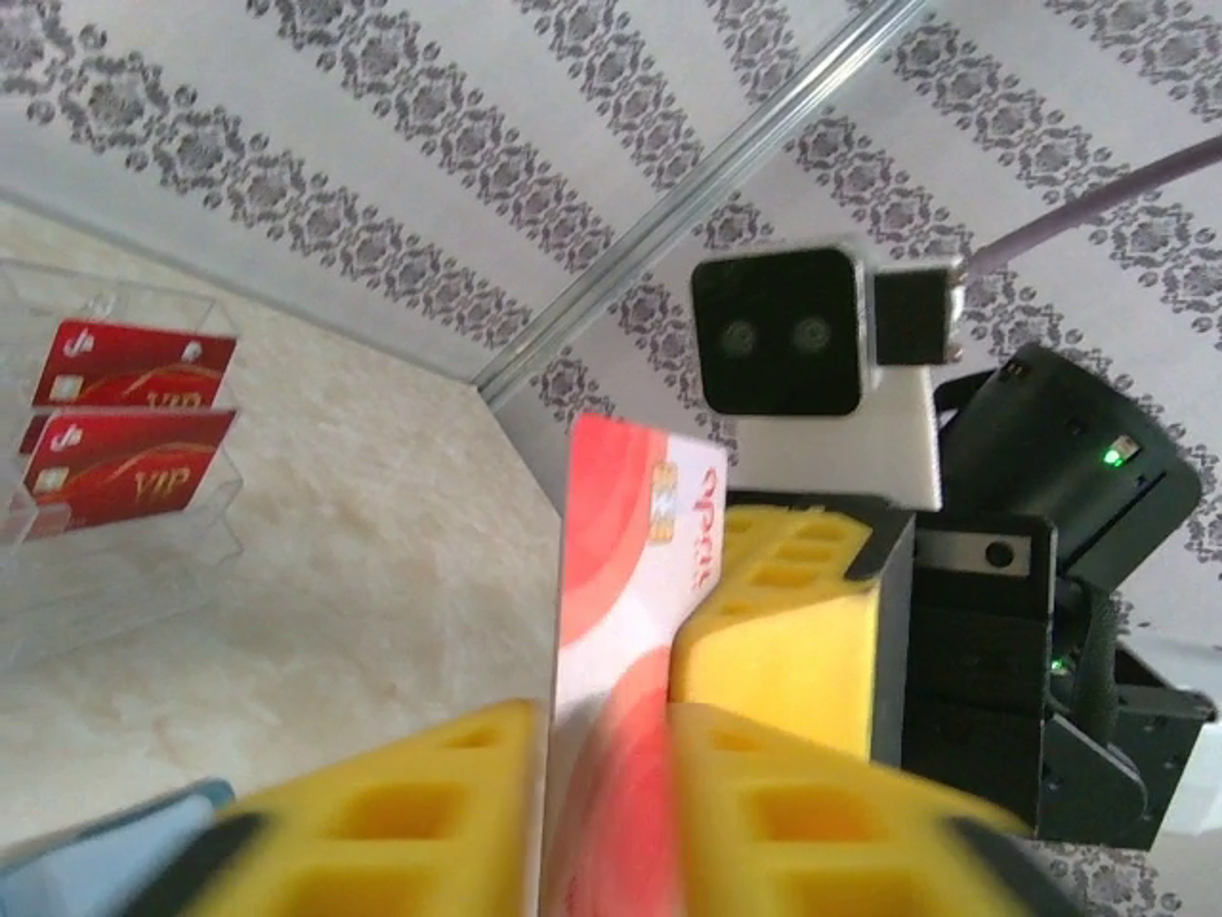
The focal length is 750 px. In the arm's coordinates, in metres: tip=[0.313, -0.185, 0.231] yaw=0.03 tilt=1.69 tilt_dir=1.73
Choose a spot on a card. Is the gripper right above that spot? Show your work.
Card: pixel (631, 574)
Going straight down, the gripper lands at: (575, 762)
Gap right in the image ≈ -0.010 m (as if seen from straight overhead; perspective puts the point's pixel right of the landing spot)
Gap up in the image ≈ 0.011 m
Image right, in the arm's axes = (cos(yaw), sin(yaw)) = (cos(0.03), sin(0.03)) = (1.000, 0.030)
Image up, in the arm's axes = (-sin(yaw), cos(yaw)) = (-0.030, 1.000)
Move = gap right * image right + gap up * image up = -0.010 * (1.000, 0.030) + 0.011 * (-0.030, 1.000) = (-0.010, 0.011) m
New position = tip + move = (0.313, -0.185) + (-0.010, 0.011) = (0.303, -0.174) m
Distance to move = sqrt((-0.010)^2 + 0.011^2) = 0.015 m
Lined up (within 0.02 m)? 0.015 < 0.02, so yes
